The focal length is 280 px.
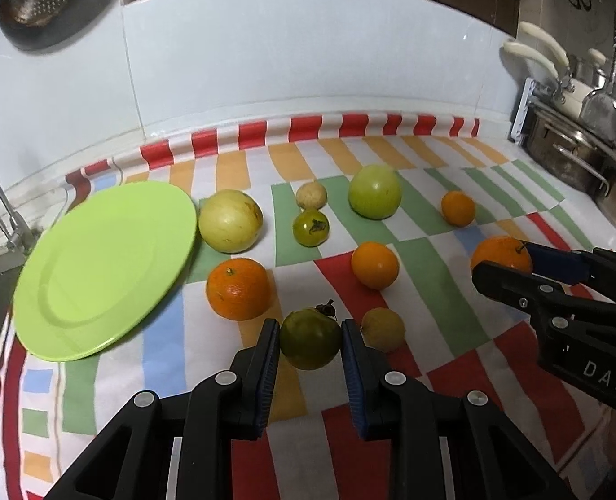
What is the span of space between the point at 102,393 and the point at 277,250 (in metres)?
0.18

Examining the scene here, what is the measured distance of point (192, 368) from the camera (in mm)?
150

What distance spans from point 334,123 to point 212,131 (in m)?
0.17

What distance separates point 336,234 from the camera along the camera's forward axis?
0.778 feet

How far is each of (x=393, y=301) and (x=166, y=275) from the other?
16.5cm

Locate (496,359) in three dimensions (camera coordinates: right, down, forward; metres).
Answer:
(0.132, 0.076, 0.149)

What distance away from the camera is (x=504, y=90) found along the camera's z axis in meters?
0.41

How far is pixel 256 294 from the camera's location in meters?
0.16

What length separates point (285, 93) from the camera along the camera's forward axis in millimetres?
345

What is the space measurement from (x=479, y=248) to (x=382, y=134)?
0.32m

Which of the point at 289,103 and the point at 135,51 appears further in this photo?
the point at 289,103

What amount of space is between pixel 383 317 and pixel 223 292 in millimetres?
96

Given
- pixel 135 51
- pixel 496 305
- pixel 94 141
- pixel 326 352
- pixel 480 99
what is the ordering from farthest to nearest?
1. pixel 480 99
2. pixel 94 141
3. pixel 135 51
4. pixel 496 305
5. pixel 326 352

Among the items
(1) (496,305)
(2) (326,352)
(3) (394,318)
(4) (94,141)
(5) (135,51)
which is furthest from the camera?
(4) (94,141)

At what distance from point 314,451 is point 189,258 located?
173 mm

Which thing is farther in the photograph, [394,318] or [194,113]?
[194,113]

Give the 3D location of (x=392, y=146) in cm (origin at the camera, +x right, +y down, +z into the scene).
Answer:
(12.5, -15.4, 37.6)

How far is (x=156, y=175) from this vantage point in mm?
325

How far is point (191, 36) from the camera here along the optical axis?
0.813ft

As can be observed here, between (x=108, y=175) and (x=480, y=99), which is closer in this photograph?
(x=108, y=175)

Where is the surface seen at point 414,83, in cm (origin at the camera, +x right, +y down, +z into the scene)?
(17.7, -27.9, 37.4)

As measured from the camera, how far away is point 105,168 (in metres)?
0.30

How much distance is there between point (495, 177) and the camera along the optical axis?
1.096 feet
